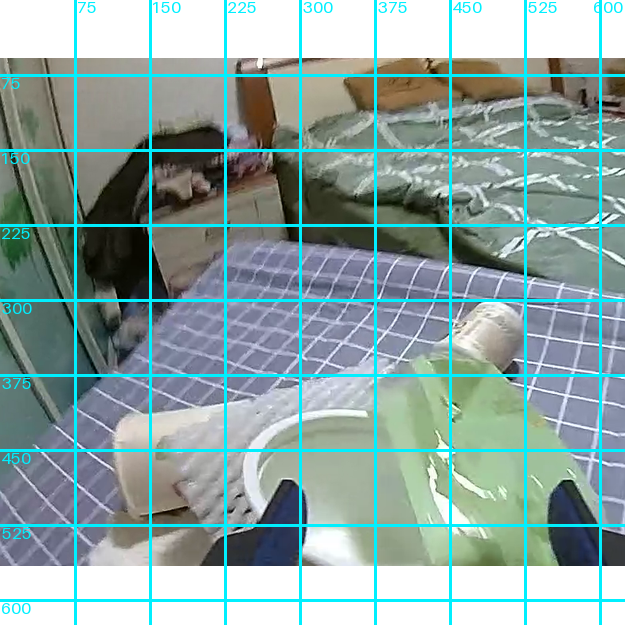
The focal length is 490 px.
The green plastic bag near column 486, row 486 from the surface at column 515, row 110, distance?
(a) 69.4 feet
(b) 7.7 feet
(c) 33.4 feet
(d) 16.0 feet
b
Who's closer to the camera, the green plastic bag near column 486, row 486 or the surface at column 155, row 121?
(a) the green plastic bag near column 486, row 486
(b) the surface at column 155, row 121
a
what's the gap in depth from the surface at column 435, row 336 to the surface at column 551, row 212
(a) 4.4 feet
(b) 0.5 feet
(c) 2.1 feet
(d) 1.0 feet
c
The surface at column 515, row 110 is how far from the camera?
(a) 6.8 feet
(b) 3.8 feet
a
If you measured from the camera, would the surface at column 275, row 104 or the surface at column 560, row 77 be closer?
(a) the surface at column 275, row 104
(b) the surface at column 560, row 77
a
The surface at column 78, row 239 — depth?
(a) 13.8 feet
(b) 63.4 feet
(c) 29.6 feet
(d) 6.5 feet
d
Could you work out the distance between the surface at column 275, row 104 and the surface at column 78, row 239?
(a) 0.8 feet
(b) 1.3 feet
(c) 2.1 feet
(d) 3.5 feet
d
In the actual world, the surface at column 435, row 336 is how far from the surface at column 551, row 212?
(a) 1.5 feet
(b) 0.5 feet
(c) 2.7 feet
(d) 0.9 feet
c
